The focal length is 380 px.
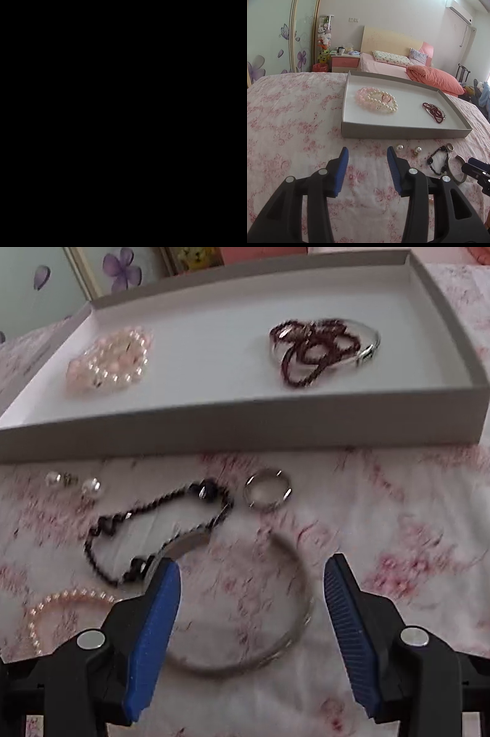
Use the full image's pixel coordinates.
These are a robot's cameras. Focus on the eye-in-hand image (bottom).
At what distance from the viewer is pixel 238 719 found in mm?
116

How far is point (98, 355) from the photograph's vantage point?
0.30m

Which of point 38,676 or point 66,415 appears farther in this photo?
point 66,415

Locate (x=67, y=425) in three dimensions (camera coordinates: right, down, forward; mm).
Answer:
(-102, -37, 199)

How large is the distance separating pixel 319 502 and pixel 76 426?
138mm

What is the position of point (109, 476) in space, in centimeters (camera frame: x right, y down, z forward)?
(-7.9, -0.8, 21.1)

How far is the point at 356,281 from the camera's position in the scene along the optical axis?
28.5cm

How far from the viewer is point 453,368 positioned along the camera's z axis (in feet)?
0.60

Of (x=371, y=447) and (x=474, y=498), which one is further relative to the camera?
(x=371, y=447)

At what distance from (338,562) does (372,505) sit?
0.189 feet

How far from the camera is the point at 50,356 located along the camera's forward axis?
308 mm

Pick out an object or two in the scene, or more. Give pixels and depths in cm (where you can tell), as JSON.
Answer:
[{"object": "silver bangle", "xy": [254, 612]}, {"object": "pink pearl bracelet", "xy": [57, 612]}, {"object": "dark red bead string", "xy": [313, 353]}, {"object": "black bead bracelet", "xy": [155, 532]}, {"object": "grey tray", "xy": [229, 439], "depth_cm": 18.7}, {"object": "silver ring", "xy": [267, 490]}]

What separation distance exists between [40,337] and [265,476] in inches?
16.74

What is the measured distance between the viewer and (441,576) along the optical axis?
12.9cm

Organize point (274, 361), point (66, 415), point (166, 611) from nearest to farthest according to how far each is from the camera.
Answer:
point (166, 611)
point (274, 361)
point (66, 415)

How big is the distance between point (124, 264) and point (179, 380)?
1.79 metres

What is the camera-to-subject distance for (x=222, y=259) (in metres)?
1.72

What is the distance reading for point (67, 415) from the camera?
0.27m
